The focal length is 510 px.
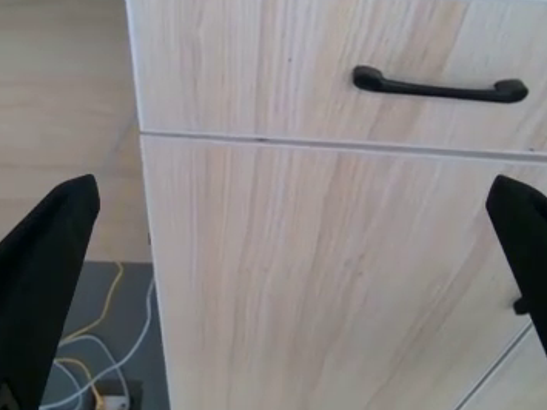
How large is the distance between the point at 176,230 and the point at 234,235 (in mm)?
50

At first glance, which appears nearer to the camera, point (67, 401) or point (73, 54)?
point (73, 54)

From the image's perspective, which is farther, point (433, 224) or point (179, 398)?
point (179, 398)

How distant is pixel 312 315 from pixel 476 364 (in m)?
0.245

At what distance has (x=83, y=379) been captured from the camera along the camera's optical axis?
107.5 centimetres

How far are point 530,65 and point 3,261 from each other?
1.078 feet

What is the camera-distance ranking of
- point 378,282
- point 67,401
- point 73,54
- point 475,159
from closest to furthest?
point 475,159
point 378,282
point 73,54
point 67,401

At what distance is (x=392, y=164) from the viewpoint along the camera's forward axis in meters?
0.387

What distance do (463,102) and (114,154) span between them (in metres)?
0.817

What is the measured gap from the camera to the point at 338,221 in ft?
1.424

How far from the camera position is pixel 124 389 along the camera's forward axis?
1.071 m

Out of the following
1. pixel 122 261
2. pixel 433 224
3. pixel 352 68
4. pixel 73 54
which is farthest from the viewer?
pixel 122 261

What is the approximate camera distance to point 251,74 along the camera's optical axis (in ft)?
1.071

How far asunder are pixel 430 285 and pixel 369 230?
0.372 ft

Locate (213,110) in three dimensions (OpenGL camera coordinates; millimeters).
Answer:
(-39, 62, -346)

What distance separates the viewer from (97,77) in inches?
35.82

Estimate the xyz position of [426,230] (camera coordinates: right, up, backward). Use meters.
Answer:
(0.132, -0.023, -0.445)

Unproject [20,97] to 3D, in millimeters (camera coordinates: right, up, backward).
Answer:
(-462, 195, -940)

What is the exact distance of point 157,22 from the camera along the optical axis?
0.982ft

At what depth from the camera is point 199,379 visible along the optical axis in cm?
67.0

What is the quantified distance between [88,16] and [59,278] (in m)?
0.825

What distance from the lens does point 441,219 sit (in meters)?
0.435
